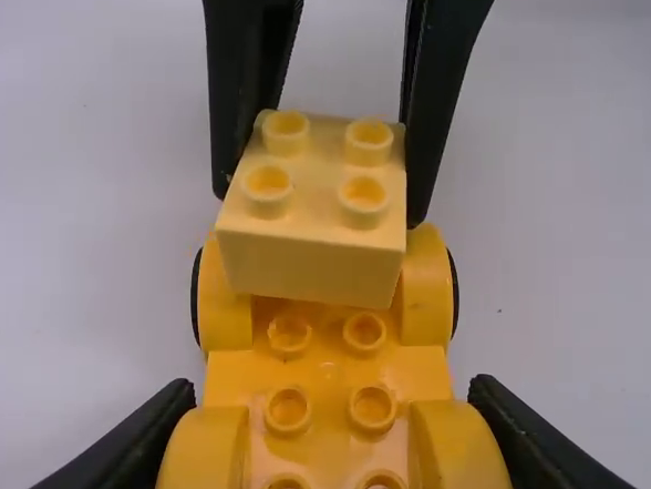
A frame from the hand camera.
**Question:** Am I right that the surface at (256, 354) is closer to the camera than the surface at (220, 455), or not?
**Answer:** no

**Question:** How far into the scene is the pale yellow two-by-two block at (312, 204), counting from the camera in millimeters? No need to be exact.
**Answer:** 78

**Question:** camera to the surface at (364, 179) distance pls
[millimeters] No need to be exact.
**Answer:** 79

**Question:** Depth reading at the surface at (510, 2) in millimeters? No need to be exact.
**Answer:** 283

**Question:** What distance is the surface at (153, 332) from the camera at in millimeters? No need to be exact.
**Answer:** 121

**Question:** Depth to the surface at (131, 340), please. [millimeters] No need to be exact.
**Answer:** 119

